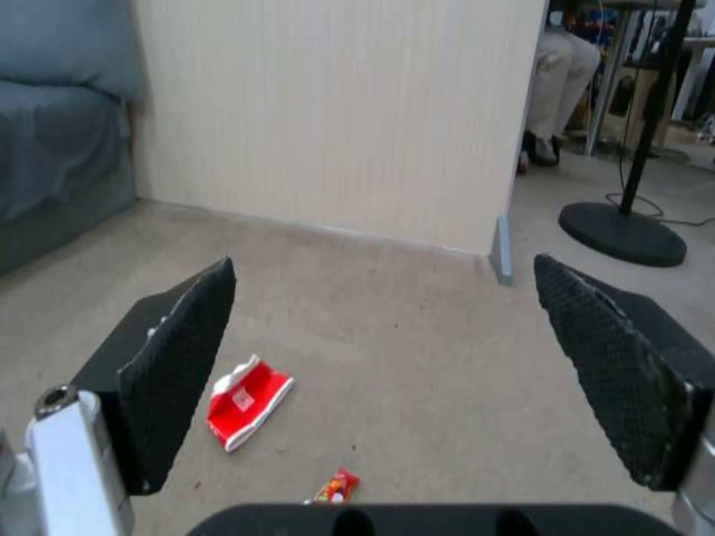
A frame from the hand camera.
more remote of the small red-yellow wrapper at (337, 485) and the red-and-white carton at (249, 401) - the red-and-white carton
pixel (425, 420) z-depth - 25.5 in
closest between pixel (180, 265) and pixel (656, 277) - pixel (180, 265)
pixel (62, 138) camera distance - 36.3 in
pixel (320, 99) camera distance - 42.0 in
pixel (199, 29) depth - 41.5 in
range to pixel (450, 202) - 43.4 in
